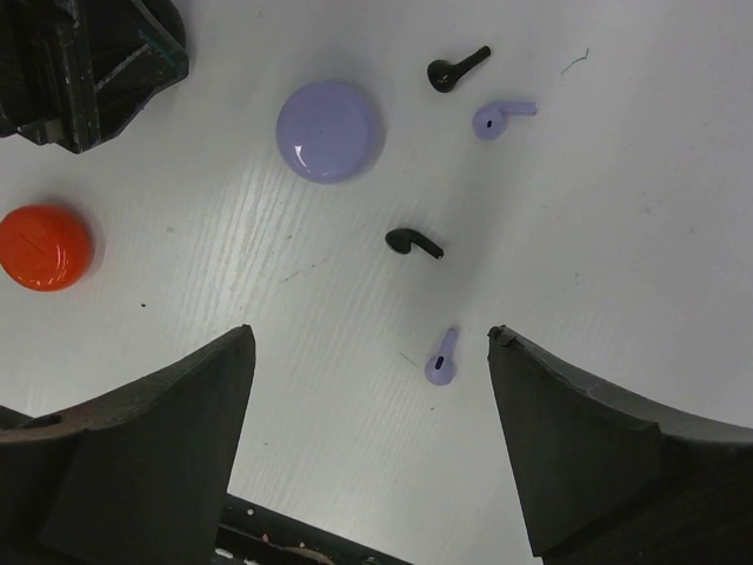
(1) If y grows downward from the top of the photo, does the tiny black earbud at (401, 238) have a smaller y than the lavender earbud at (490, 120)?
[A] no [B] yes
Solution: [A]
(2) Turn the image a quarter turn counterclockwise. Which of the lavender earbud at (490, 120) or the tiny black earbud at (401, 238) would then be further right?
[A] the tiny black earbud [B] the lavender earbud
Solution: [A]
